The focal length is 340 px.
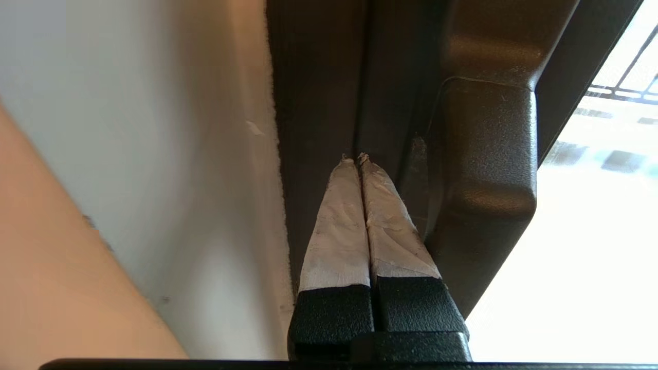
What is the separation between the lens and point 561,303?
47.19 inches

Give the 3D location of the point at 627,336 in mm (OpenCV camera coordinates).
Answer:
(1011, 490, 1120)

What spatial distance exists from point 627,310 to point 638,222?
474 mm

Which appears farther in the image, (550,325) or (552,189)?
(552,189)

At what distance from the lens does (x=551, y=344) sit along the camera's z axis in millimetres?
1113

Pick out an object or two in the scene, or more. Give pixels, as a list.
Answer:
- latch handle [483,175]
- pale wall [154,129]

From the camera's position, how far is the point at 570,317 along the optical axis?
45.90 inches

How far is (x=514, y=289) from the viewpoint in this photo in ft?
4.049

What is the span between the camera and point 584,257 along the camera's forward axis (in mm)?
1315

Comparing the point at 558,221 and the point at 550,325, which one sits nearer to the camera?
the point at 550,325

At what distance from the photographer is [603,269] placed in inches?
50.35

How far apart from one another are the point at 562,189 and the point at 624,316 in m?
0.606

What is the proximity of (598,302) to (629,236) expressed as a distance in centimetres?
39.8

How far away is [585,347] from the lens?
1102 mm

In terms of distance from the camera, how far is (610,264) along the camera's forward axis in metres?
1.295

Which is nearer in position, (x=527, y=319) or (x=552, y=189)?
(x=527, y=319)

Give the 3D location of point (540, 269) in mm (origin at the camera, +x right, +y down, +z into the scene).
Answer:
(823, 302, 1290)

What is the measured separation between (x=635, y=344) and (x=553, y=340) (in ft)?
0.849
